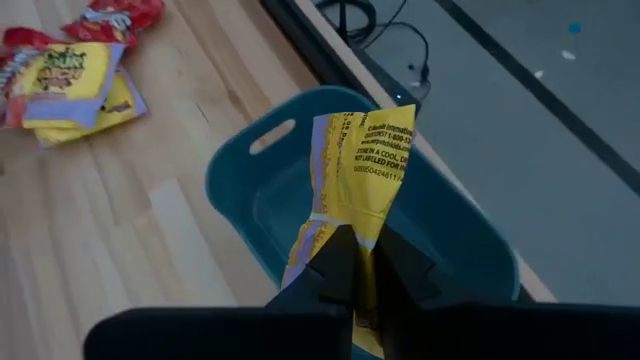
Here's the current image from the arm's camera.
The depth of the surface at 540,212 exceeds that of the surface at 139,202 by eighty-six centimetres.
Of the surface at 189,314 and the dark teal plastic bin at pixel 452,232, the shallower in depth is the surface at 189,314.
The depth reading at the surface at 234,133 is twenty-five centimetres.
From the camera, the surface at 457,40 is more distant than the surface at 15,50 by one hundred eleven centimetres.
